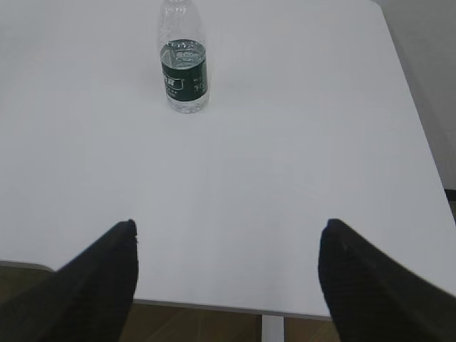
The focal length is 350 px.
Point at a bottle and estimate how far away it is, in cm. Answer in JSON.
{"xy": [181, 33], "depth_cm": 37.8}
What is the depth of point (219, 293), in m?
0.325
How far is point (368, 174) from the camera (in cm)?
40.8
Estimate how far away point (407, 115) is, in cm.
46.4
